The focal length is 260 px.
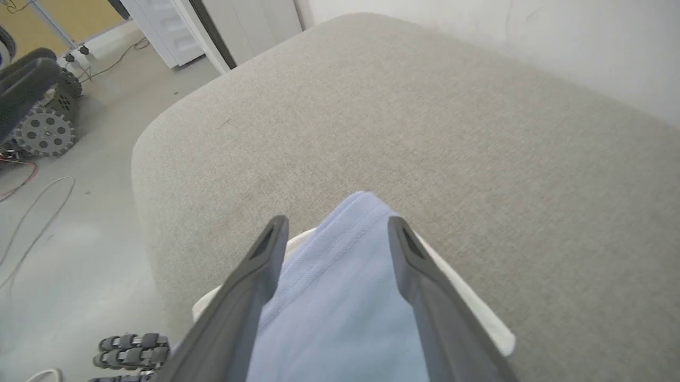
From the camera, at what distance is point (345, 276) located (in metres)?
0.155

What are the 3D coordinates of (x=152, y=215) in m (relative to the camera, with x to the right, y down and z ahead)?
(-0.198, 0.027, 0.275)

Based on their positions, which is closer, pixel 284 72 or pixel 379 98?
pixel 379 98

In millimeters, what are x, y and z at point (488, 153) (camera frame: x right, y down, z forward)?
(139, -34, 239)

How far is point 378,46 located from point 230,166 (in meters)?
0.284

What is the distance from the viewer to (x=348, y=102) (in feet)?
1.029

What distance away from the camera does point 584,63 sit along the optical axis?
0.357 meters

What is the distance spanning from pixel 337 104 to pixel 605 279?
28.4 cm

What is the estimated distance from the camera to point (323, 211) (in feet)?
0.737

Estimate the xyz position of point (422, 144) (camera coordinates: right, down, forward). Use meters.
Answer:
(0.083, -0.045, 0.256)

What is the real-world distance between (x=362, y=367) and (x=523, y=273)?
0.125 m

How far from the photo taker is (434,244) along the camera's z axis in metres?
0.192

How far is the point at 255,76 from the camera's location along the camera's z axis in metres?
0.392

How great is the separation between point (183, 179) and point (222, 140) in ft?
0.205

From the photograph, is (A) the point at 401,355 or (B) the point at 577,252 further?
(B) the point at 577,252

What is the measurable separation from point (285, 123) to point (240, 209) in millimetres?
117

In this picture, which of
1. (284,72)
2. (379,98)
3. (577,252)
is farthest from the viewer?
(284,72)

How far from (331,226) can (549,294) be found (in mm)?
147

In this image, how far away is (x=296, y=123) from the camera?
0.299 m

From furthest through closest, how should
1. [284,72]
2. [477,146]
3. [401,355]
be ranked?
[284,72] → [477,146] → [401,355]

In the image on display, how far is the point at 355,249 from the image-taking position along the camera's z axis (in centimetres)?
16.0

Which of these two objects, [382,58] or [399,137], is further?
[382,58]

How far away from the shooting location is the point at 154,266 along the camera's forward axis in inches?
9.35
